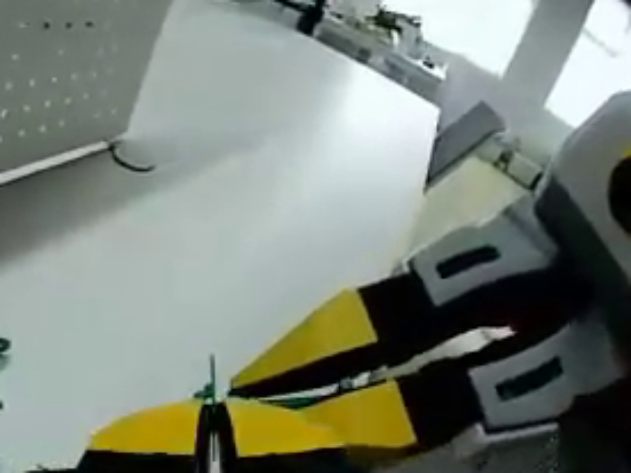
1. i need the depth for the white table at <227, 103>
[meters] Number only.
0.793
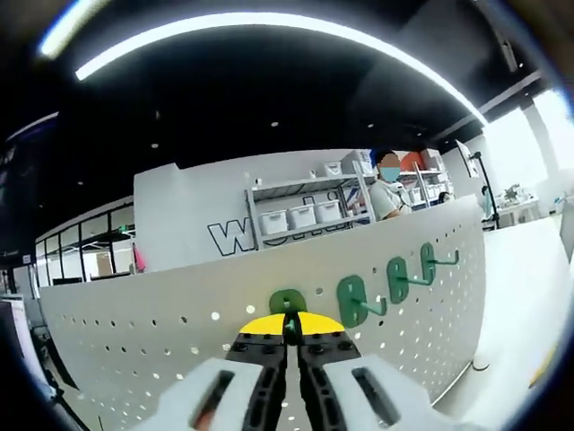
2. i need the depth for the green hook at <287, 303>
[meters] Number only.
0.124
